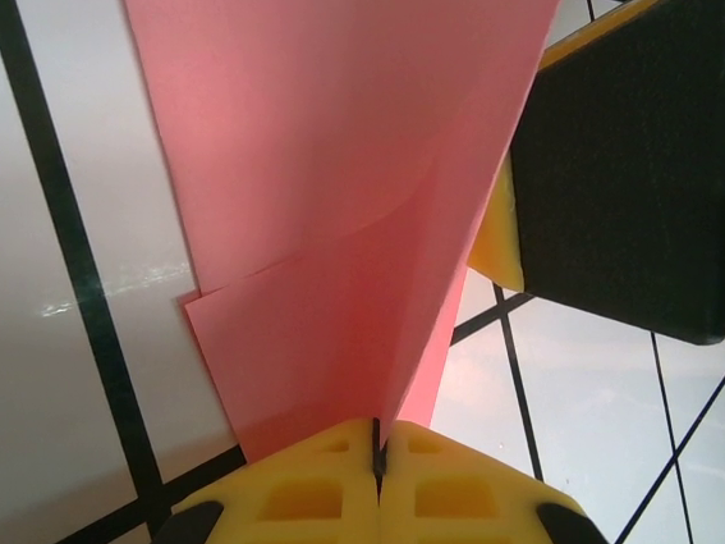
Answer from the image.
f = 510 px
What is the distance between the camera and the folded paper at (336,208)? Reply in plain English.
Measured from the camera, the folded paper at (336,208) is 101 mm away.
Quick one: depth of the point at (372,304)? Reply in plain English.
The point at (372,304) lies at roughly 103 mm from the camera.
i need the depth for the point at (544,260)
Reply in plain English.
Relative to the camera, the point at (544,260) sits at a depth of 89 mm.
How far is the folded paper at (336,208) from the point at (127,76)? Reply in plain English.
The distance of the folded paper at (336,208) from the point at (127,76) is about 43 mm.
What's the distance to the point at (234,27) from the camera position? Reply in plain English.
The point at (234,27) is at a depth of 92 mm.
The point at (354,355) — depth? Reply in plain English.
The depth of the point at (354,355) is 100 mm.
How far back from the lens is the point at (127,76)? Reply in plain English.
The estimated depth of the point at (127,76) from the camera is 82 mm.
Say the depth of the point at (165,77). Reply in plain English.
The point at (165,77) is at a depth of 86 mm.
